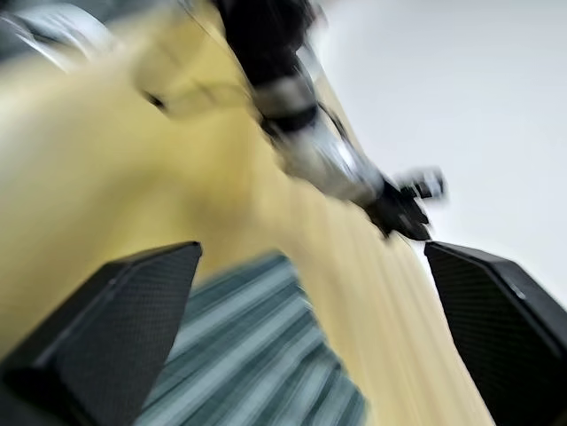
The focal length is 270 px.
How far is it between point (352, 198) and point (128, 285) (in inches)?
11.74

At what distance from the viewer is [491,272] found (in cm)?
6.5

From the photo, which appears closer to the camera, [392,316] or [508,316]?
[508,316]

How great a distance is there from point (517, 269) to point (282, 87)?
224 millimetres

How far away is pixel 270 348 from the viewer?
272 millimetres

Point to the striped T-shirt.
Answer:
(257, 356)

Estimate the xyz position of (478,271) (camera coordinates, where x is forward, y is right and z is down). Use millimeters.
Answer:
(68, 48, 12)

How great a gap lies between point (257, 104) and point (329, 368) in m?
0.298

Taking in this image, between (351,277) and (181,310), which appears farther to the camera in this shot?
(351,277)

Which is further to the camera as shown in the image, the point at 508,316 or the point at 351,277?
the point at 351,277

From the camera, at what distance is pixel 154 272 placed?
0.071 meters

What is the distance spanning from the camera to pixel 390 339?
45.2cm

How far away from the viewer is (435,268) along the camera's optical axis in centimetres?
9.1

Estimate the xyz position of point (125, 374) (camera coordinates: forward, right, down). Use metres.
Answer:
(0.062, -0.038, 0.035)

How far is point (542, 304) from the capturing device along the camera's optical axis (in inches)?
2.14

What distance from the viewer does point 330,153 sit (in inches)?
11.18

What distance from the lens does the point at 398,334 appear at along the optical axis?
1.567 ft

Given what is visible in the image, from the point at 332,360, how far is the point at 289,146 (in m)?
0.257
